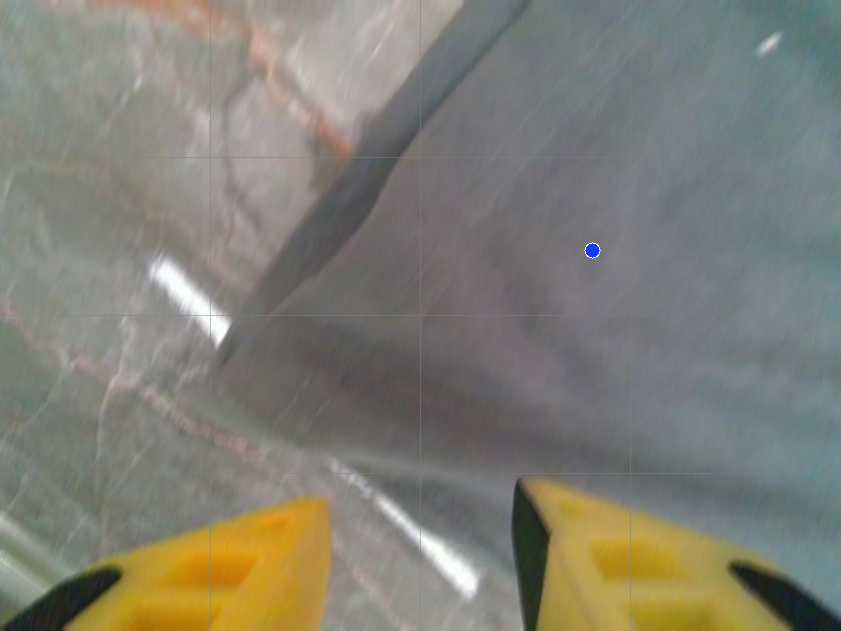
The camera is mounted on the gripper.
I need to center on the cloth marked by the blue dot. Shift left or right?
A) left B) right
B
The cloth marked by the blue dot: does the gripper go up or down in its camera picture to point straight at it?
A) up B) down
A
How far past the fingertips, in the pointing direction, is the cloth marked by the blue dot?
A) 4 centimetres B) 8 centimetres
A
